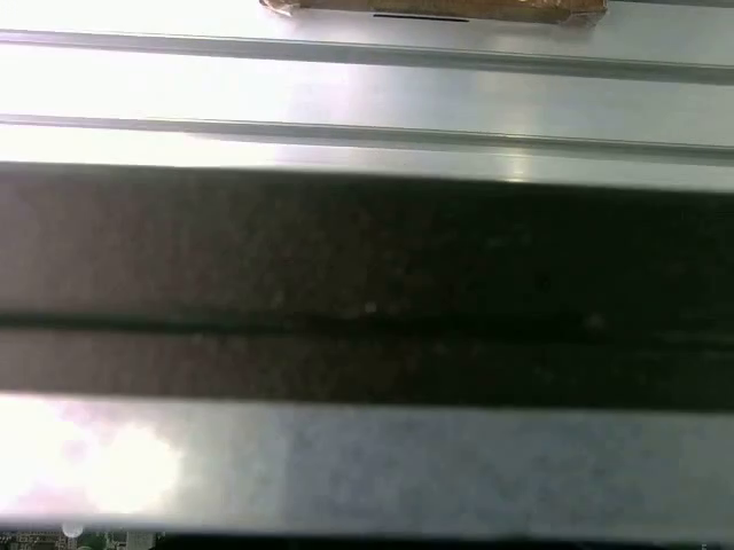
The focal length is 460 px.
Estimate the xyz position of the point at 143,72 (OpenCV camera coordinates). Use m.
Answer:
(-0.100, -0.094, 0.204)

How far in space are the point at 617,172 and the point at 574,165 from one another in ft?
0.069

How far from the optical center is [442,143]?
0.680ft

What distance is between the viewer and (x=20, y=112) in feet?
0.659

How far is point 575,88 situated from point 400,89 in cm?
8.2

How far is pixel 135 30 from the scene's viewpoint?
0.673ft

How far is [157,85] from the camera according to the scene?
8.03 inches

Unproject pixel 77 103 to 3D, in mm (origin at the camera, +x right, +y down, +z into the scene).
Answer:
(-129, -79, 202)

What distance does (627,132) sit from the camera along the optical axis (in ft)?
0.690

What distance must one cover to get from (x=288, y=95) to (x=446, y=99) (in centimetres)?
7.2

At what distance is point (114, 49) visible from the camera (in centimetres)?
20.5

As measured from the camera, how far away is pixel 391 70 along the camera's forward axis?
0.208 meters

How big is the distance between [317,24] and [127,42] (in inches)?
3.40

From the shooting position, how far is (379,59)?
20.8 cm

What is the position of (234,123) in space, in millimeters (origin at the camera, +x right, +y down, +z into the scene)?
(-59, -71, 204)

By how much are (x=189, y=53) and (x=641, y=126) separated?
212mm

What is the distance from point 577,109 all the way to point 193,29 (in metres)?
0.181

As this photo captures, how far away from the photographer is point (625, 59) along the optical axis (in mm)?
213
